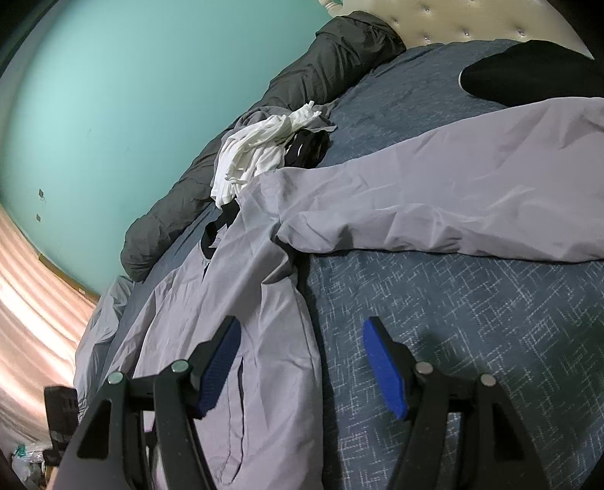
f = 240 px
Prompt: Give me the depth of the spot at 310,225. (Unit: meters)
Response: 0.256

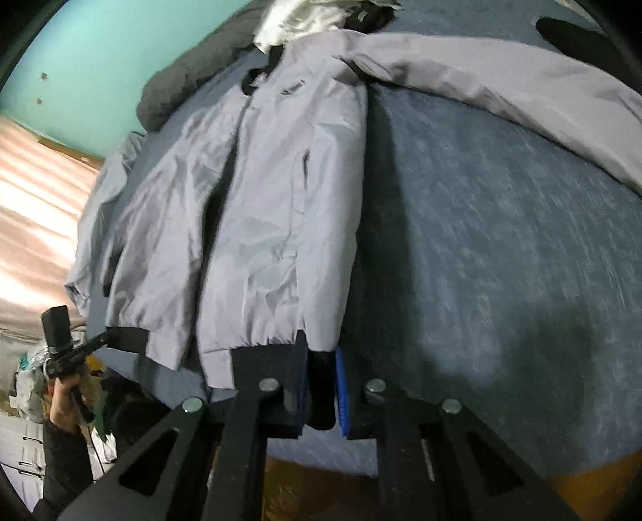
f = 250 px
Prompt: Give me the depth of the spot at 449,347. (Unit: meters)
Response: 0.135

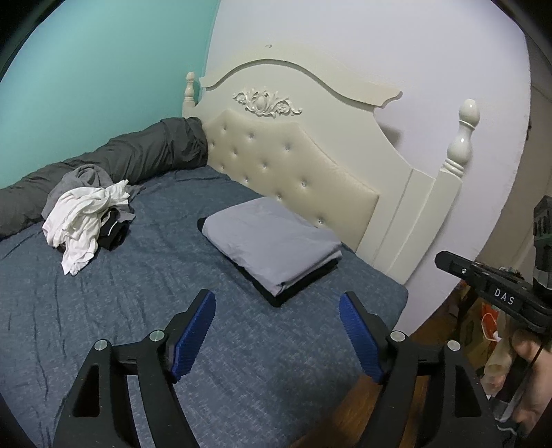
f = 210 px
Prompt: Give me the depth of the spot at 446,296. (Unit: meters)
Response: 0.523

